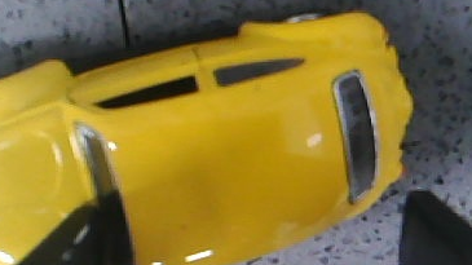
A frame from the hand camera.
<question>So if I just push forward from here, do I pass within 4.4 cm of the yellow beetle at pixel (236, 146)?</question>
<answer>yes</answer>
